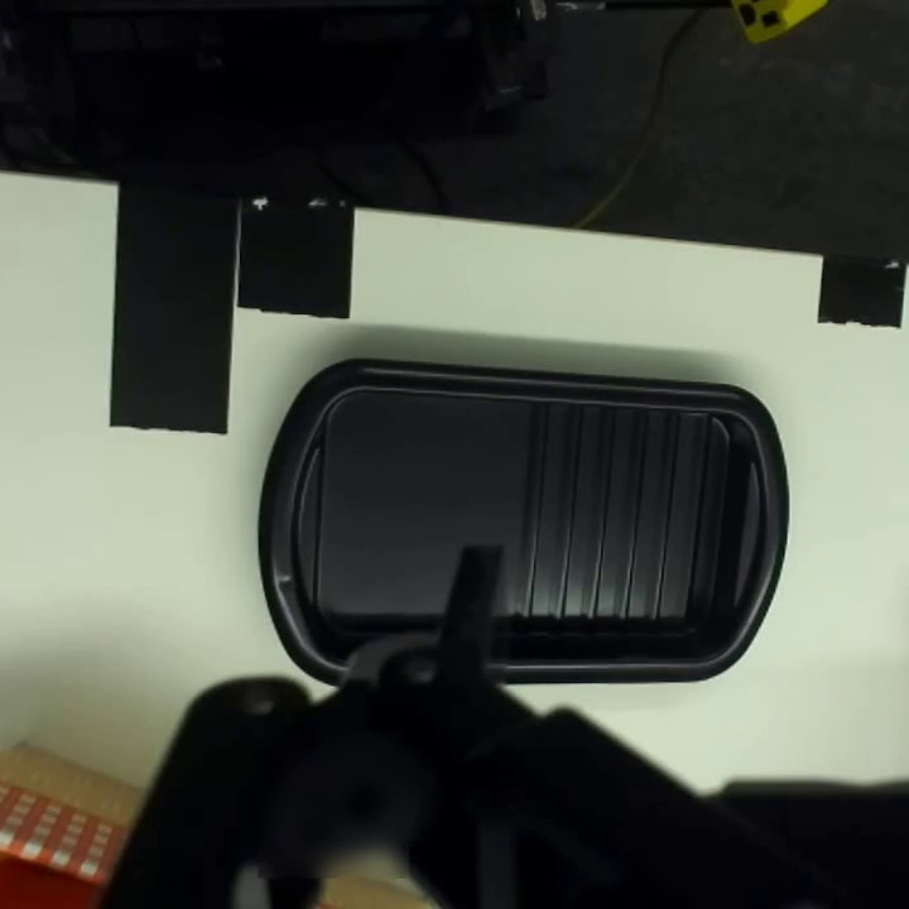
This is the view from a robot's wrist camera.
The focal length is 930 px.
Operator: Looking at the black tray, how wide is it?
(A) 0.15 m
(B) 0.28 m
Robot: A
Operator: What's the end-to-end length of the black tray?
(A) 0.48 m
(B) 0.26 m
Robot: B
Operator: How far off is the black tray from whoever took this picture?
(A) 0.47 m
(B) 0.22 m
(C) 1.01 m
Robot: A
